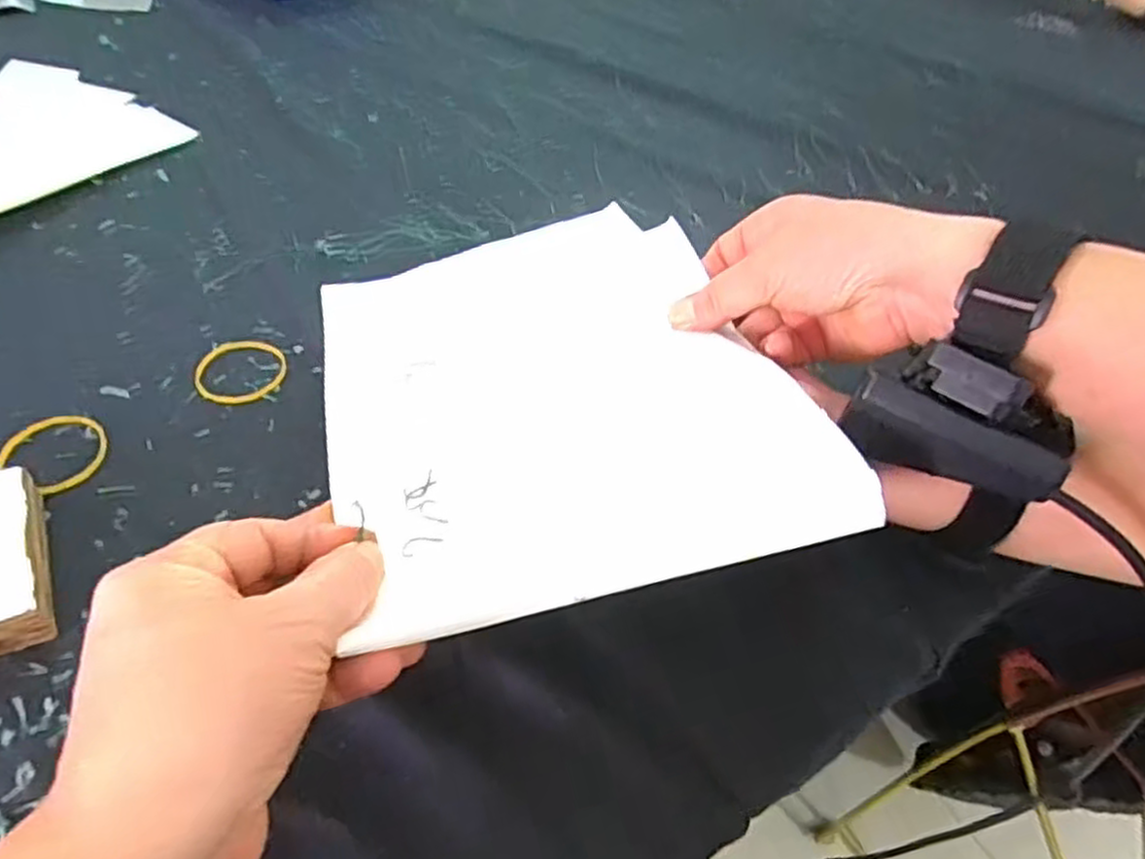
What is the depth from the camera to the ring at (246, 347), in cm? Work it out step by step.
Edges: (193, 373), (287, 373)
Physical size across the view: about 4.6 cm
Size in the image = 287 - 193 = 94 px
Focal length: about 740 px
Distance from the camera = focal length * physical size / size in the image = 740 * 4.6 / 94 = 36.2 cm
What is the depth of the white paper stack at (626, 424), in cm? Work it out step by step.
Edges: (336, 648), (883, 508)
Physical size across the view: about 24.5 cm
Size in the image = sqrt((883 - 336)^2 + (648 - 508)^2) = 565 px
Distance from the camera = focal length * physical size / size in the image = 740 * 24.5 / 565 = 32.1 cm
